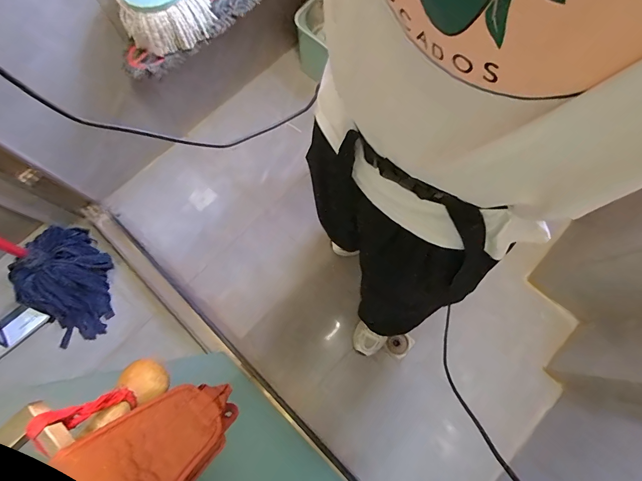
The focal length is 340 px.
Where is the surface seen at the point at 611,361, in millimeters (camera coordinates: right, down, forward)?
(811, 339, 958)

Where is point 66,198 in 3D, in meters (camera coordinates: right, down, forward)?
(-0.916, -0.152, 1.235)

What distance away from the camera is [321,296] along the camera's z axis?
1356 mm

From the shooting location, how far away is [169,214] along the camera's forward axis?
4.554 feet

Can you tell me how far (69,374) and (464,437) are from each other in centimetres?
143.2

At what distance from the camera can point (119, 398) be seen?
0.398 m

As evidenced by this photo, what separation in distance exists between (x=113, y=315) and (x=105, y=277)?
0.510 feet

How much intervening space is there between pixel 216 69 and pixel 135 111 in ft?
1.326

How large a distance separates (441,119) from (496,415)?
1.247 meters

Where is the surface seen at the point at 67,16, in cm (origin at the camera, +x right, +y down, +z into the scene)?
(-69.2, -61.2, 93.4)

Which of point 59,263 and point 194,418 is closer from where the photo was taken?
point 194,418

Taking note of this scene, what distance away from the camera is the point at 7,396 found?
46.88 inches

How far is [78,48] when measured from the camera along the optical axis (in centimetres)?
100.5

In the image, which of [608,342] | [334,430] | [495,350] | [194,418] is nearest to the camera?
[194,418]

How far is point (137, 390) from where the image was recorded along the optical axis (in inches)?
16.88

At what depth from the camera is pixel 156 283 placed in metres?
1.334

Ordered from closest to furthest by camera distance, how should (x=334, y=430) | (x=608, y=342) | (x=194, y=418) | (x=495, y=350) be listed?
(x=194, y=418), (x=608, y=342), (x=334, y=430), (x=495, y=350)

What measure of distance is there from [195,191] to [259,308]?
1.791ft

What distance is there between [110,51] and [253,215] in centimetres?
71.2

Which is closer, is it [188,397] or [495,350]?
[188,397]

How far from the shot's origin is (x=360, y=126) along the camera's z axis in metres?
0.348

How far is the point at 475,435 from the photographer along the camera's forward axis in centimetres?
122.6

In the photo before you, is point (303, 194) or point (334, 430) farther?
point (303, 194)
